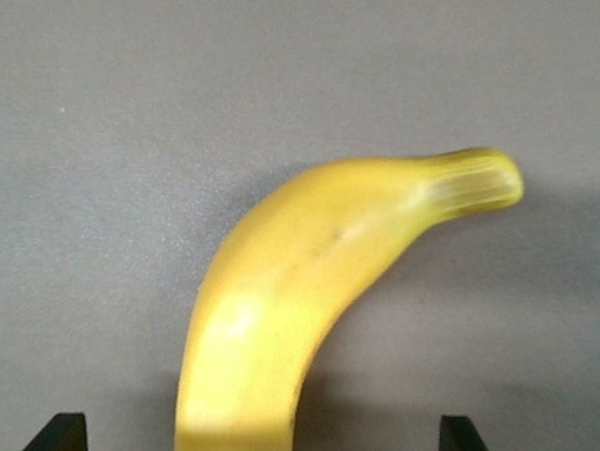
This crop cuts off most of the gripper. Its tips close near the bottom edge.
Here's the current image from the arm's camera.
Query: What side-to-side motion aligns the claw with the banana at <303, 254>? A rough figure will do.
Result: Something like 1 centimetre right.
